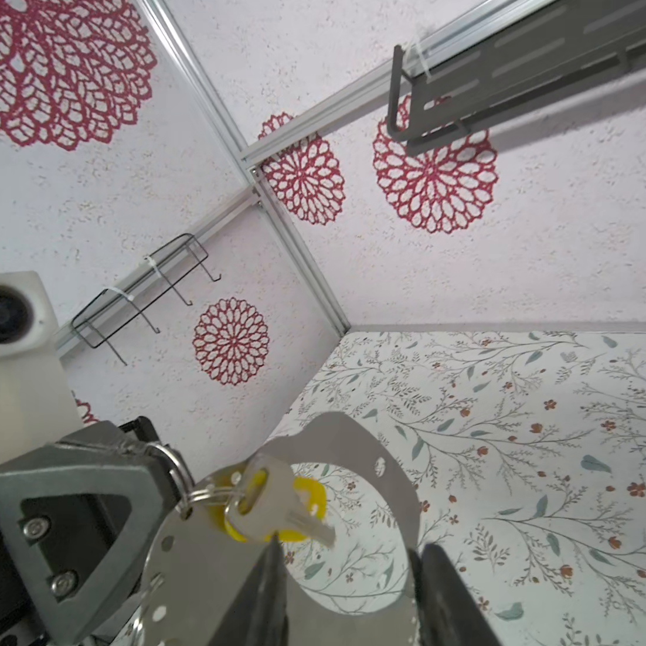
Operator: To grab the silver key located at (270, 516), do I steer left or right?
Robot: left
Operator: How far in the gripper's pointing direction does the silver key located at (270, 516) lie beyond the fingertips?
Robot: approximately 3.2 centimeters
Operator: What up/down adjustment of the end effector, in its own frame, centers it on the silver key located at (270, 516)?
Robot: down by 2.1 centimeters
